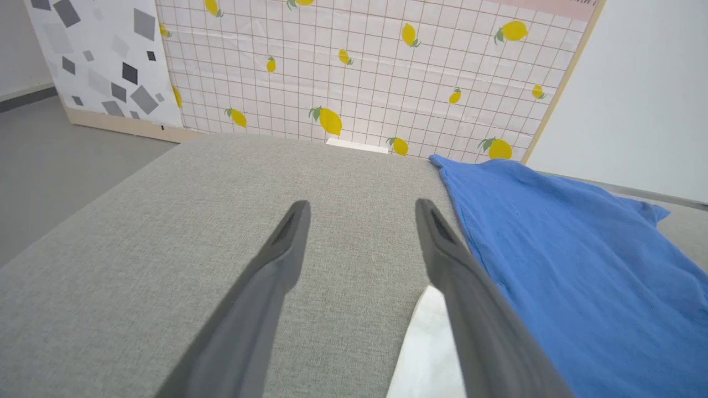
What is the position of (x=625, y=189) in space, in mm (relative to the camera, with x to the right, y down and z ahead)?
(1156, 11, 1094)

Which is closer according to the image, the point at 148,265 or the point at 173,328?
the point at 173,328

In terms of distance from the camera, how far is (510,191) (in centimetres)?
36.8

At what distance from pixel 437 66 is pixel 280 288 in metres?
0.853

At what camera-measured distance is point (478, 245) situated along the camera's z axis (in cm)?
25.9

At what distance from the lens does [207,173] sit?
1.091 feet

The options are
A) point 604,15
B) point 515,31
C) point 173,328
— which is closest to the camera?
point 173,328

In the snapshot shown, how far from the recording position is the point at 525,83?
778 mm

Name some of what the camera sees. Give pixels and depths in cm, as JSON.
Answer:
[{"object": "blue T-shirt", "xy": [553, 249], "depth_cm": 27.0}, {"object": "white sleeve", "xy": [425, 342], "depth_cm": 18.4}]

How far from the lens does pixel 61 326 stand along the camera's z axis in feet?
0.560

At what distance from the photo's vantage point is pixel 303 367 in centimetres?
16.7

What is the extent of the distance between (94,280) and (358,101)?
78.9 centimetres

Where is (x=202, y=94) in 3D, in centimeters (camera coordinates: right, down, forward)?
(-52.2, -32.4, 92.2)

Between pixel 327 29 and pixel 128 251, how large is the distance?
75.6 cm

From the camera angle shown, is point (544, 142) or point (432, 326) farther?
point (544, 142)

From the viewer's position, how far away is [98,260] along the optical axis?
21.8cm

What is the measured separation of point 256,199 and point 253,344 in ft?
0.817

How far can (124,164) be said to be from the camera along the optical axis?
3.014 ft
